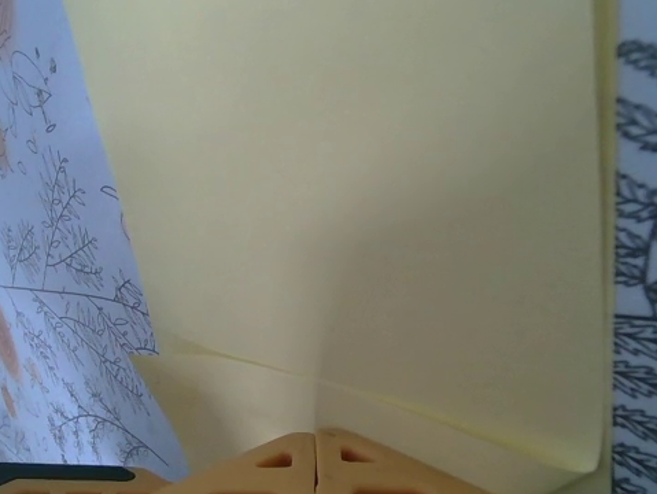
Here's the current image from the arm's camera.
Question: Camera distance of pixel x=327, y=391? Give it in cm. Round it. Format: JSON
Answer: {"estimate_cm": 9}

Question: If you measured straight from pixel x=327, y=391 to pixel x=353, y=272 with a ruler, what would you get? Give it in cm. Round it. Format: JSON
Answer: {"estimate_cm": 2}

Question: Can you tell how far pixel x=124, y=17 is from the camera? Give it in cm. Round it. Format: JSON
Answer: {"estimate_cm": 10}

